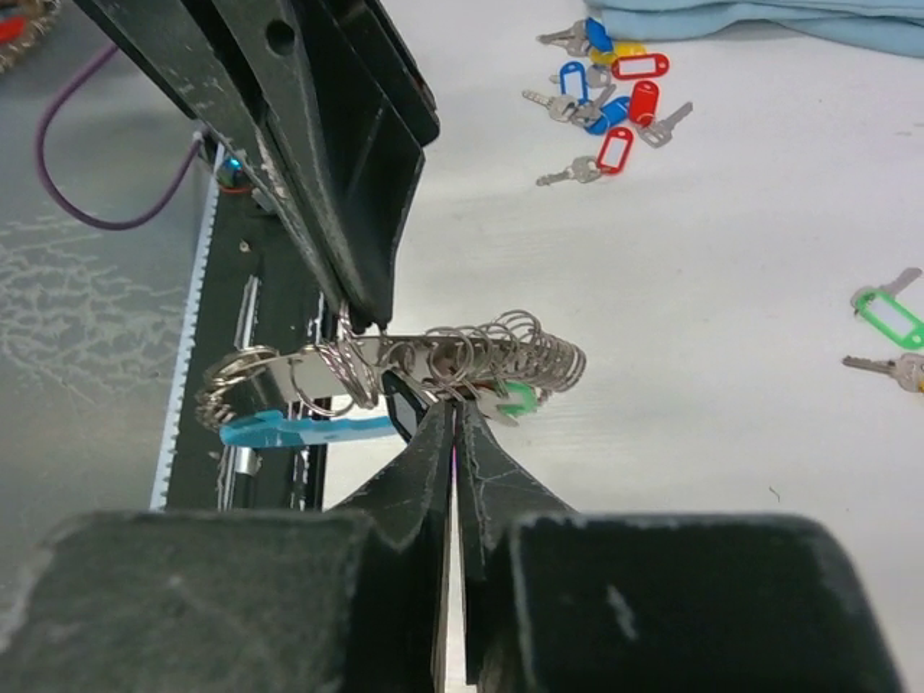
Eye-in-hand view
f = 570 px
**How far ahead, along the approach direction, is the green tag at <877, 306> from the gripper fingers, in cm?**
18.1 centimeters

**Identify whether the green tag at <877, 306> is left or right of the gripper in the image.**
right

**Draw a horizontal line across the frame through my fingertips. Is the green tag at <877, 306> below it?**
no

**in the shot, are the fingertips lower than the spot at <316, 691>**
no

